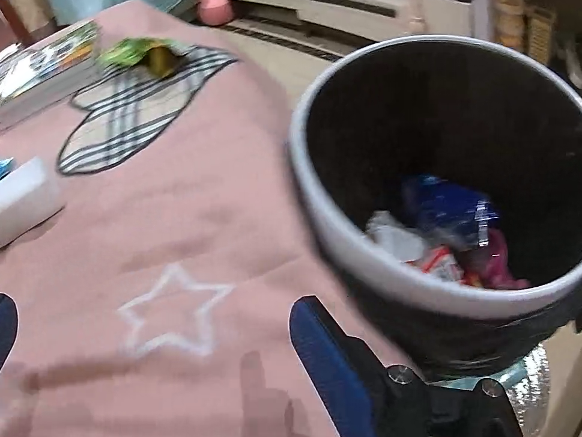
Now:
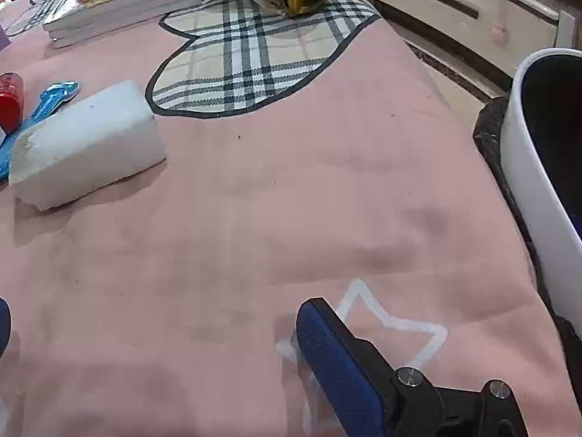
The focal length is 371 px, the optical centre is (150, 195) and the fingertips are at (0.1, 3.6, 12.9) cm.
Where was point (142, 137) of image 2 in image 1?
[42, 196]
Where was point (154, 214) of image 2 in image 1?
[52, 244]
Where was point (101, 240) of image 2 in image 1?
[22, 266]
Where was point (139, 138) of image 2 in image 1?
[41, 196]
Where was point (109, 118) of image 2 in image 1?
[24, 185]
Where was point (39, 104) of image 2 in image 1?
out of view
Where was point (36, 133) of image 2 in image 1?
out of view
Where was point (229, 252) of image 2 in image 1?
[93, 260]
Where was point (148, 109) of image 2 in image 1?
[50, 175]
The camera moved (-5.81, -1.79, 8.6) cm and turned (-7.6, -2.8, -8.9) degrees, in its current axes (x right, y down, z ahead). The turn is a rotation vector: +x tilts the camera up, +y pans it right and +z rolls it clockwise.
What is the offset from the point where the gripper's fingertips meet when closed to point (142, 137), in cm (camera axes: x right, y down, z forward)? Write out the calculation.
Same point in image 1: (42, 196)
Lens distortion: small
Without the rotation = (42, 196) rotated by (7.6, 2.8, 8.9) degrees = (65, 132)
Parallax in x = 65 - 142 = -77 px
Pixels from centre = 65 - 150 = -85 px
Depth = (focal length * move right - pixels from centre * move ahead) / parallax = (371 * (-5.81) - (-85) * 8.6) / (-77) = (-2155.51 - (-731)) / (-77) = -1424.51 / (-77) = 18.5 cm
Right of the camera = (x - centre x) * depth / focal length = (142 - 150) * 18.5 / 371 = -0.4 cm
Down from the camera = (y - centre y) * depth / focal length = (137 - 195) * 18.5 / 371 = -2.9 cm
From the fingertips = (right, down, depth) - fingertips = (-0.4, -2.9, 18.5) - (0.1, 3.6, 12.9) = (-0.5, -6.5, 5.6) cm
Would the fingertips close on that exact spot? no
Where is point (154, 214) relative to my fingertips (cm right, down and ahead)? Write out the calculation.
Same point in image 1: (52, 244)
Lens distortion: small
Without the rotation = (52, 244) rotated by (7.6, 2.8, 8.9) degrees = (69, 180)
Parallax in x = 69 - 154 = -85 px
Pixels from centre = 69 - 150 = -81 px
Depth = (focal length * move right - pixels from centre * move ahead) / parallax = (371 * (-5.81) - (-81) * 8.6) / (-85) = (-2155.51 - (-696.6)) / (-85) = -1458.91 / (-85) = 17.2 cm
Right of the camera = (x - centre x) * depth / focal length = (154 - 150) * 17.2 / 371 = 0.2 cm
Down from the camera = (y - centre y) * depth / focal length = (214 - 195) * 17.2 / 371 = 0.9 cm
From the fingertips = (right, down, depth) - fingertips = (0.2, 0.9, 17.2) - (0.1, 3.6, 12.9) = (0.1, -2.7, 4.3) cm
Would the fingertips close on that exact spot? no
